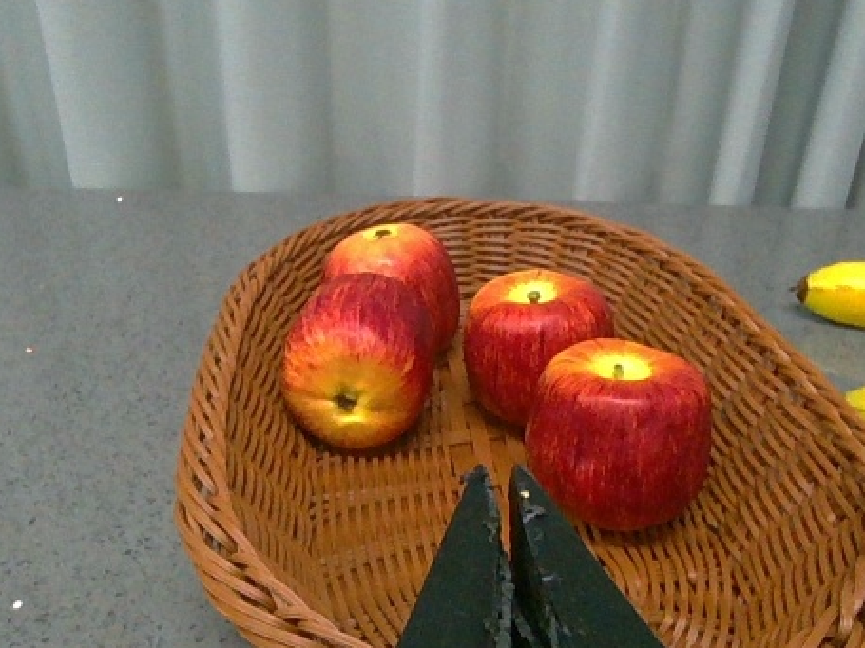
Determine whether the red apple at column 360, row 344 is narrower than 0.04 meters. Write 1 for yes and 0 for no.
0
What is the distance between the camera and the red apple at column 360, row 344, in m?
0.304
